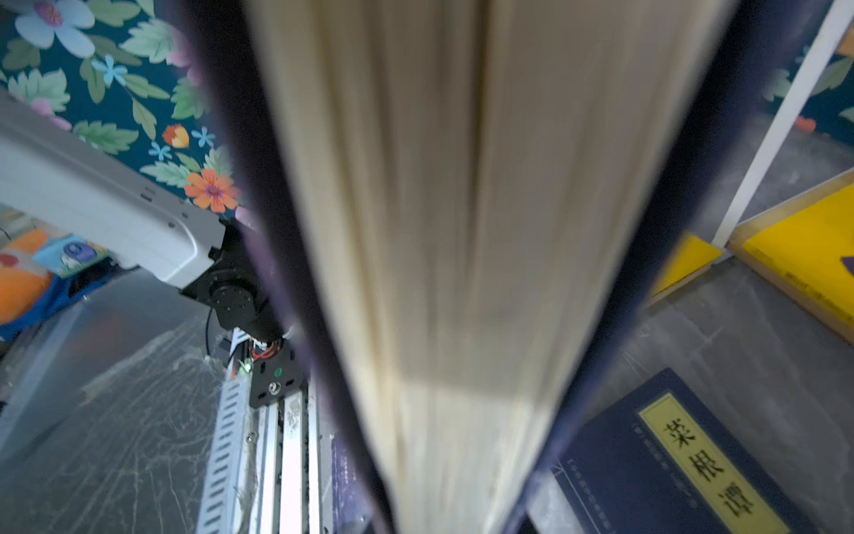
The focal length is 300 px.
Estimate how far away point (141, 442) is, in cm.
37.5
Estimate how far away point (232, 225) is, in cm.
33.9
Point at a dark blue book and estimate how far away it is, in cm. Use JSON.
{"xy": [654, 470], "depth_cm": 23.2}
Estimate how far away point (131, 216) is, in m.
0.25
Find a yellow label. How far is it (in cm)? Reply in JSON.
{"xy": [727, 492], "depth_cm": 21.3}
